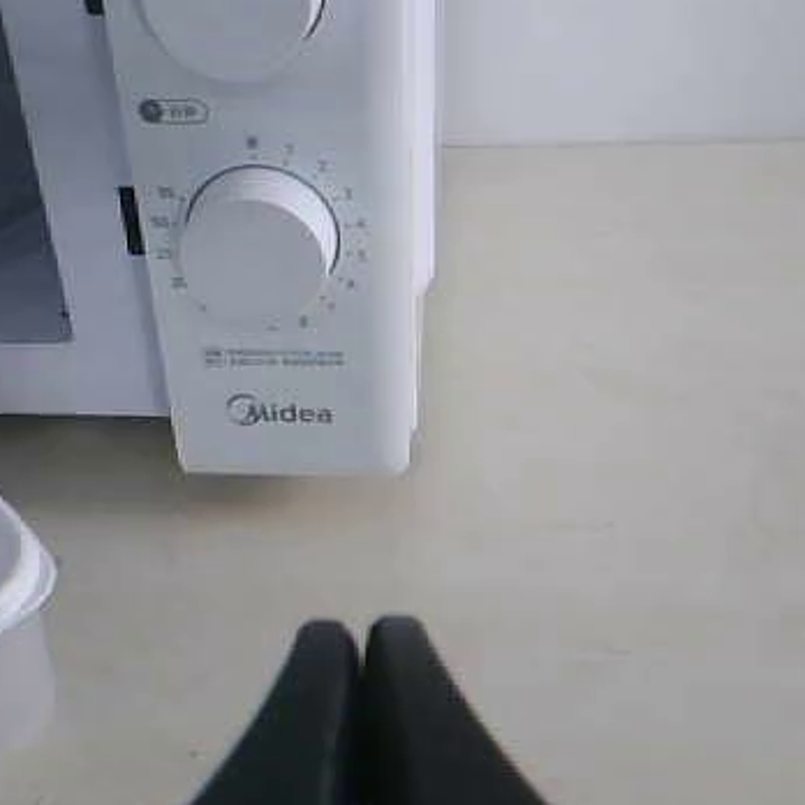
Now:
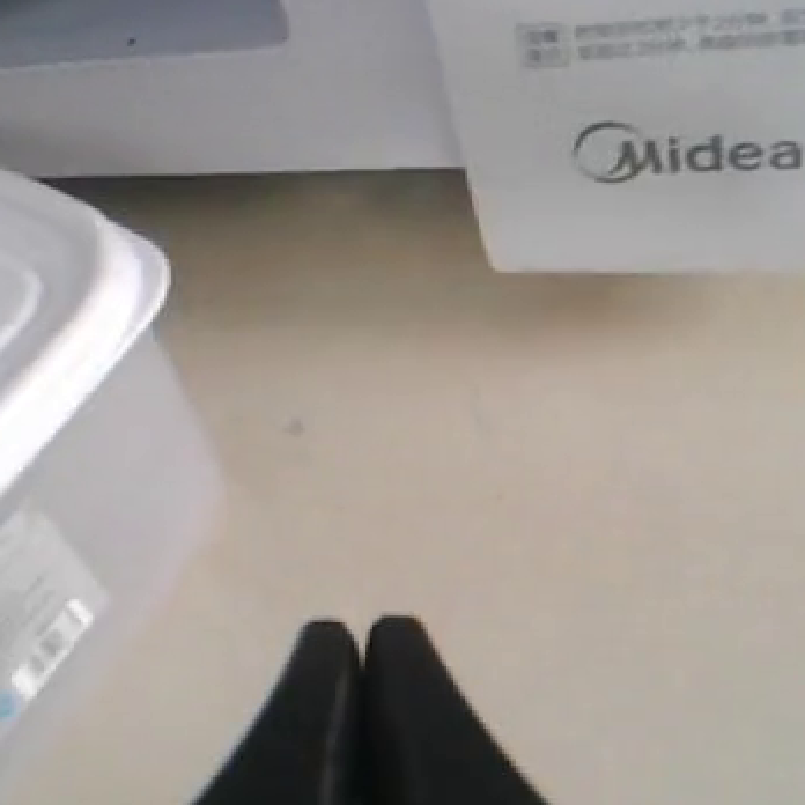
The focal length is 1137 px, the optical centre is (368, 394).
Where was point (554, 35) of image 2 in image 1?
[218, 353]
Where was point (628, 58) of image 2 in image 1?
[252, 366]
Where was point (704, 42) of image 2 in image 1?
[285, 362]
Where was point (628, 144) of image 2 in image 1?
[252, 406]
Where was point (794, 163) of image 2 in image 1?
[328, 419]
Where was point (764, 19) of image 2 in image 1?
[310, 354]
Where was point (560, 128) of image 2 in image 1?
[220, 397]
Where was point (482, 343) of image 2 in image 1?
[175, 514]
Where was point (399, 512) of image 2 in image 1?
[125, 600]
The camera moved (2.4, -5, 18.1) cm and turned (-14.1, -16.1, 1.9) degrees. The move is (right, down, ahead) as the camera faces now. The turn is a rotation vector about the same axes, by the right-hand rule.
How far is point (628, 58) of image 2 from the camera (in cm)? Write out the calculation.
In image 1: (252, 366)
Lens distortion: small
Without the rotation = (252, 366) rotated by (14.1, 16.1, -1.9) degrees = (572, 73)
Shift in x = 572 − 628 = -56 px
Pixels from centre = 572 − 368 = 204 px
Depth = (focal length × move right − pixels from centre × move ahead) ÷ shift = (1137 × 2.4 − 204 × 18.1) ÷ (-56) = (2728.8 − 3692.4) ÷ (-56) = -963.6 ÷ (-56) = 17.2 cm
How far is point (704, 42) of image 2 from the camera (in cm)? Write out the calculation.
In image 1: (285, 362)
Lens distortion: small
Without the rotation = (285, 362) rotated by (14.1, 16.1, -1.9) degrees = (607, 66)
Shift in x = 607 − 704 = -97 px
Pixels from centre = 607 − 368 = 239 px
Depth = (focal length × move right − pixels from centre × move ahead) ÷ shift = (1137 × 2.4 − 239 × 18.1) ÷ (-97) = (2728.8 − 4325.9) ÷ (-97) = -1597.1 ÷ (-97) = 16.5 cm
